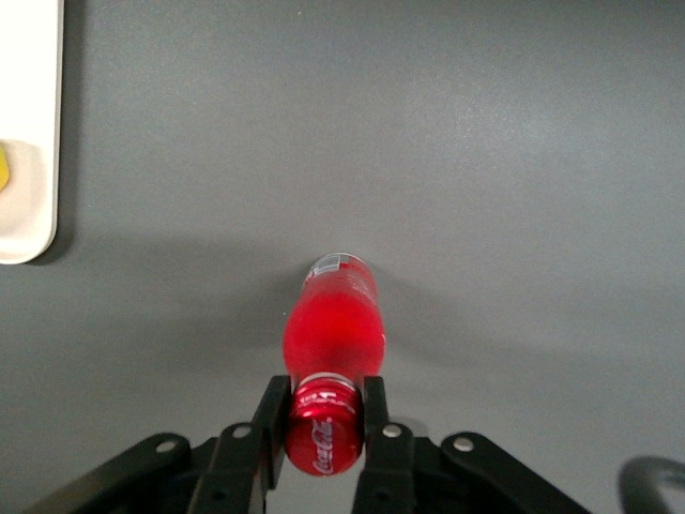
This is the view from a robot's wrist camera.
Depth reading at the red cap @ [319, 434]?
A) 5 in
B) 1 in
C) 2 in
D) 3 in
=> A
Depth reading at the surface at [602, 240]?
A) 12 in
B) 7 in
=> A
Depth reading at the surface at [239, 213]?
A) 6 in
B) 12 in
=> B
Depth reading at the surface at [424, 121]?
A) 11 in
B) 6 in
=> A
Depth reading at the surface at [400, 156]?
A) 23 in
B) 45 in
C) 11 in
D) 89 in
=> C
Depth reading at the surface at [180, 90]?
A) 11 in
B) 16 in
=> A
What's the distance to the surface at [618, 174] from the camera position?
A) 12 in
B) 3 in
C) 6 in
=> A
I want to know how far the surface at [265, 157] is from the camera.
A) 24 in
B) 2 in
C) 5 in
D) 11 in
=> D
